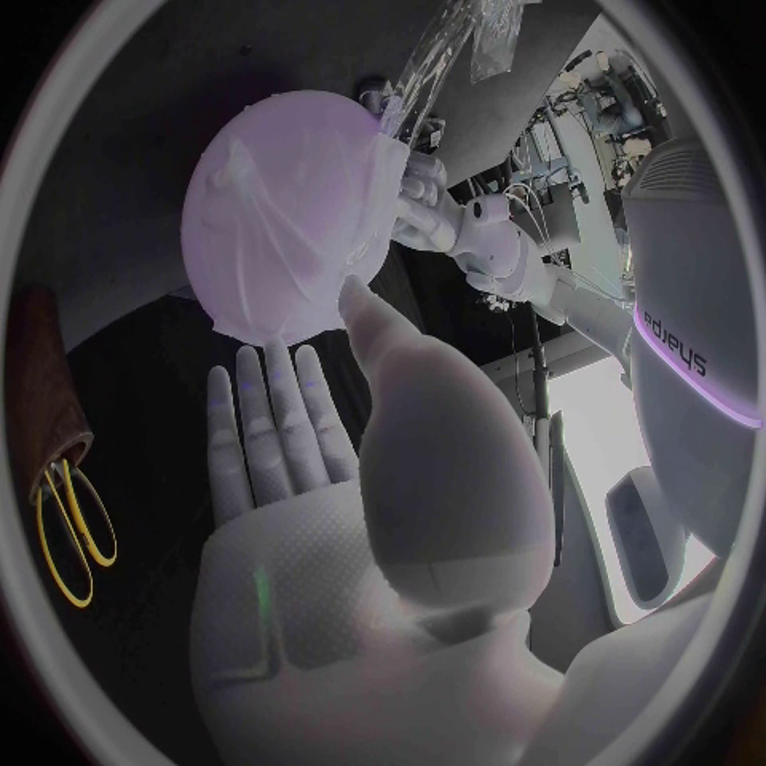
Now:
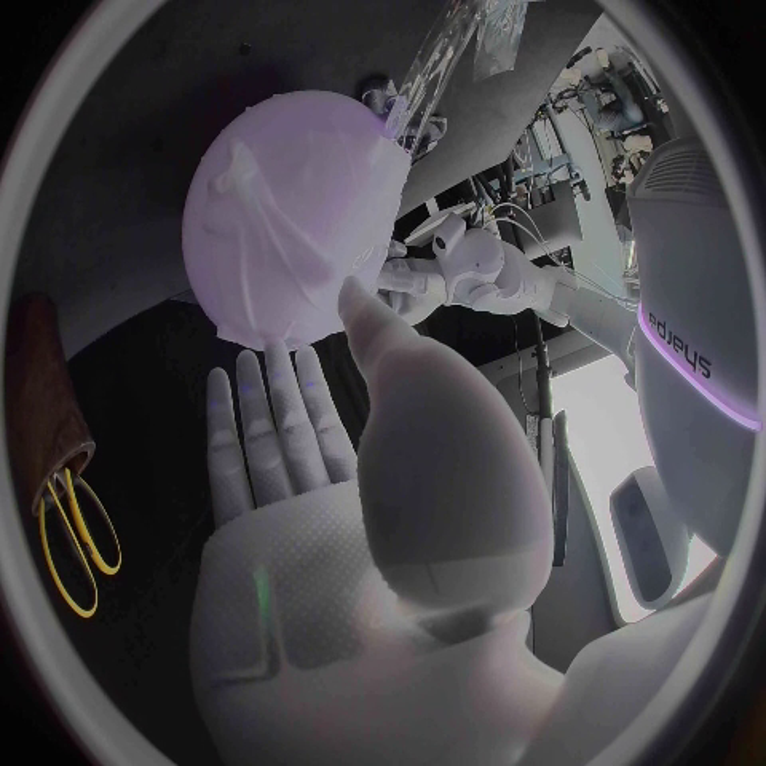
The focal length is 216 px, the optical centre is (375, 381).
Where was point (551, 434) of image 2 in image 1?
[548, 435]
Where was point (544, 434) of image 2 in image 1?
[541, 435]
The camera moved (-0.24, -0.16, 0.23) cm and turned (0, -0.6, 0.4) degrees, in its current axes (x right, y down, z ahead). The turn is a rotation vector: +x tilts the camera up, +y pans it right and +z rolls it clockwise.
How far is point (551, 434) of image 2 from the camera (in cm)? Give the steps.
In image 1: (548, 435)
Lens distortion: too large to triangulate
Estimated depth ≈ 47.4 cm
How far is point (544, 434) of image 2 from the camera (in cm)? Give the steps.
In image 1: (541, 435)
Lens distortion: too large to triangulate
Estimated depth ≈ 48.7 cm
